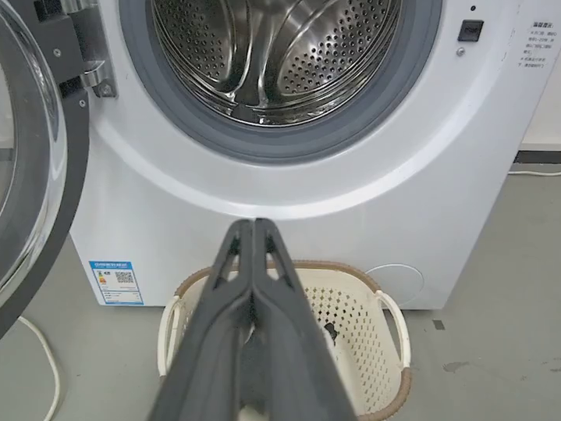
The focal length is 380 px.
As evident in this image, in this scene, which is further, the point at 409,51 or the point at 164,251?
the point at 164,251

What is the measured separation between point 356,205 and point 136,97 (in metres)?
0.313

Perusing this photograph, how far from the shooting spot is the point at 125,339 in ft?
2.094

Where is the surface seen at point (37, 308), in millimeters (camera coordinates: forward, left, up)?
(683, 454, -184)

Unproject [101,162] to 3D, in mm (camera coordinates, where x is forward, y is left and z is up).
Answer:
(477, 230, 61)

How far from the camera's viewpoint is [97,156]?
18.53 inches

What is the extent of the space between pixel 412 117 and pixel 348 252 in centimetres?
21.7

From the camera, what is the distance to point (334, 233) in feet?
1.825

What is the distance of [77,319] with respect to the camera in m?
0.669

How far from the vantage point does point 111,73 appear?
1.385 feet

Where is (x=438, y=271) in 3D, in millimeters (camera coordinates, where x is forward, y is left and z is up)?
(610, -247, -97)

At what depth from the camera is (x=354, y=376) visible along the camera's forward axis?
56.5cm

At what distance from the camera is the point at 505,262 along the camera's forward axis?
32.09 inches

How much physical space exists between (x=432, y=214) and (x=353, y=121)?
0.587 feet

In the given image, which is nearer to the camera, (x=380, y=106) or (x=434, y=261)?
(x=380, y=106)

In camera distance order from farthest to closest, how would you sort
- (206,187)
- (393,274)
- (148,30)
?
(393,274) → (206,187) → (148,30)

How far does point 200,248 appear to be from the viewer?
1.875 feet

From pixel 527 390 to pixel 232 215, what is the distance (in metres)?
0.529

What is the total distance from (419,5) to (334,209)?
0.262 metres

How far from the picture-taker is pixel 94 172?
48.3 centimetres

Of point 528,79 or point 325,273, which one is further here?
point 325,273

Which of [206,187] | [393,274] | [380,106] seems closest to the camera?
[380,106]

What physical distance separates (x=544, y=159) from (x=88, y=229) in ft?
3.900
